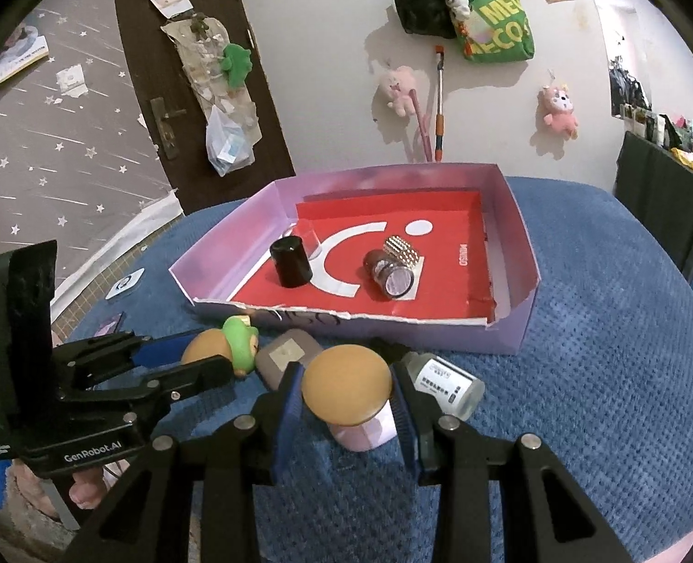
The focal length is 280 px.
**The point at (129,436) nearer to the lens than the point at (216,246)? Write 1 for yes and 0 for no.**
1

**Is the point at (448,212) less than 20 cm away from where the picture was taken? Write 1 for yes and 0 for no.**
0

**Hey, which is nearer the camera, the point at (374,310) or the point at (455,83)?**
the point at (374,310)

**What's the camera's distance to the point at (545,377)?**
15.0 cm

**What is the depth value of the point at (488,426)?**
13.9 cm

